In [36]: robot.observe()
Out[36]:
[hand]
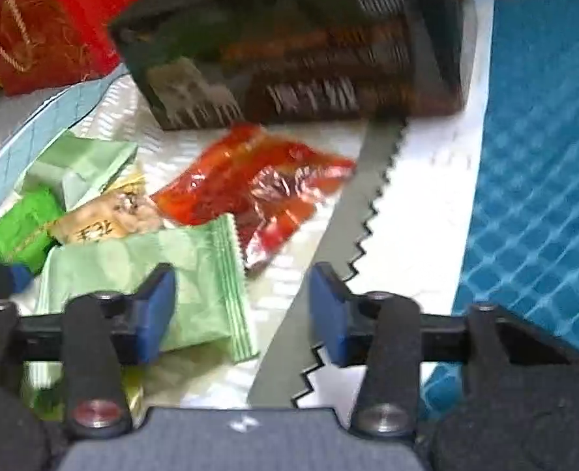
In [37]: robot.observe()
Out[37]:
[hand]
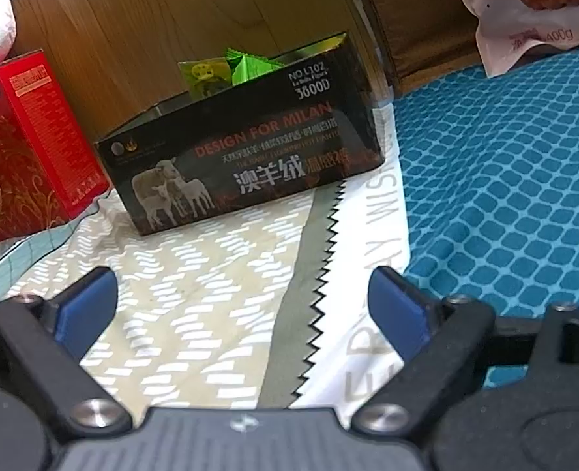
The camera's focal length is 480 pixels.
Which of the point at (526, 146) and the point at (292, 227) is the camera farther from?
The point at (292, 227)
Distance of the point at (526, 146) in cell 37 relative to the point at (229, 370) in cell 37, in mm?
Roughly 187 millimetres
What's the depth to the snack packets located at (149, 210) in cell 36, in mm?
Roughly 249 millimetres
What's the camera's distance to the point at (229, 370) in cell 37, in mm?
Roughly 199 millimetres
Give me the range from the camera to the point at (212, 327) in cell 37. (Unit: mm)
Roughly 235 millimetres
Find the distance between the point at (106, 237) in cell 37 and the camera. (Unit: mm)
Roughly 413 millimetres
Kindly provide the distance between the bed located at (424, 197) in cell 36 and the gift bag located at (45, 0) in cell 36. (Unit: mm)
Roughly 410 millimetres
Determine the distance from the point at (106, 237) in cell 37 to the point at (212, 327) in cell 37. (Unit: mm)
Roughly 221 millimetres
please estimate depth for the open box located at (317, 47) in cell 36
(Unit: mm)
Roughly 221 millimetres
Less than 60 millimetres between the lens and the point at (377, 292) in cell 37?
No
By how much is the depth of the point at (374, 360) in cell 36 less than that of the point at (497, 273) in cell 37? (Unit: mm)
107 millimetres
